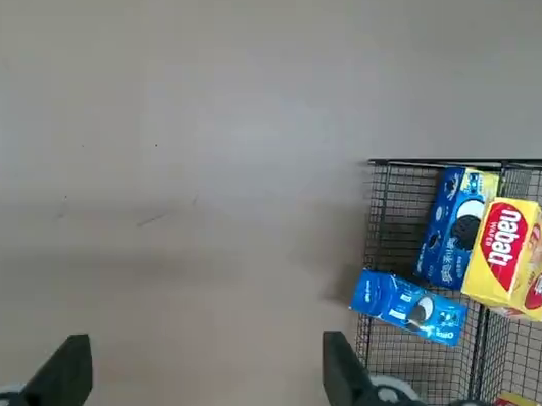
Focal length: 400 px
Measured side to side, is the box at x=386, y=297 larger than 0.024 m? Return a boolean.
true
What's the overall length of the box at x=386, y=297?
approximately 0.160 m
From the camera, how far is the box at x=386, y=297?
approximately 0.500 m
